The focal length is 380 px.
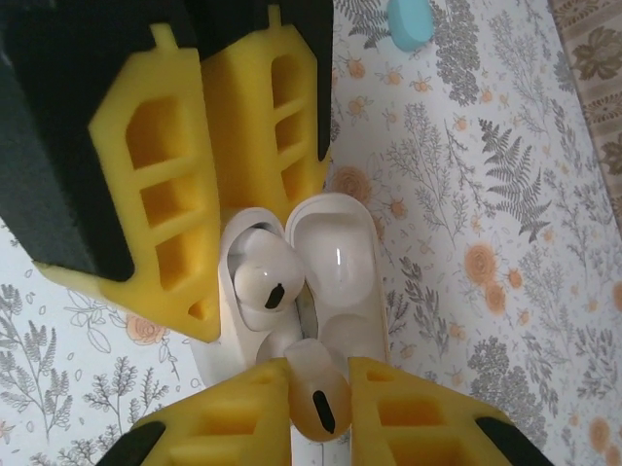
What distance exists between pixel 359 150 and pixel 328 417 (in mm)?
299

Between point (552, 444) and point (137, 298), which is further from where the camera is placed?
point (552, 444)

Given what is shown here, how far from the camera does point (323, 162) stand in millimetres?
100

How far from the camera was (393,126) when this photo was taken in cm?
37.2

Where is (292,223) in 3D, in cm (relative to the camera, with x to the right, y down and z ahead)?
(-0.4, -0.2, 8.9)

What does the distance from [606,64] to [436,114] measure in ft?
1.00

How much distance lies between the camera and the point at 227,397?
7.2 cm

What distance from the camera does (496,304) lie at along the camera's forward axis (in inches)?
16.13

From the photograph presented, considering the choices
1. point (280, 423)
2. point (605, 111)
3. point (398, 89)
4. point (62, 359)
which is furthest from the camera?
point (605, 111)

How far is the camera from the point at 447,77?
41.0cm

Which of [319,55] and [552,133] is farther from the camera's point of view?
[552,133]

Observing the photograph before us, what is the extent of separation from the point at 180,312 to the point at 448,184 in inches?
14.55

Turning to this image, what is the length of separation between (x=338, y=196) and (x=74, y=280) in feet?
0.17

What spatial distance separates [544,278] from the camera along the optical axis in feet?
1.47

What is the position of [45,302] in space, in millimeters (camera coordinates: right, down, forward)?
(-171, 44, 243)

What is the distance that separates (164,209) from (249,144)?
0.88 inches

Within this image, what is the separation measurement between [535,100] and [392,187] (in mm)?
261

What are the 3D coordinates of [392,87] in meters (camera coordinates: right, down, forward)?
(0.082, -0.146, 0.377)

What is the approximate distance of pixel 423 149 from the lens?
0.39 meters

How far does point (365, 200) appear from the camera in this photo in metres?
0.35

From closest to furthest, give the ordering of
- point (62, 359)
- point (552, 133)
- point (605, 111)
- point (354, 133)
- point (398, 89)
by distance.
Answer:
point (62, 359) < point (354, 133) < point (398, 89) < point (552, 133) < point (605, 111)

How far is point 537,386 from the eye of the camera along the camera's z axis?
42.5 cm

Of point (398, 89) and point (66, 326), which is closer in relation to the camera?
point (66, 326)
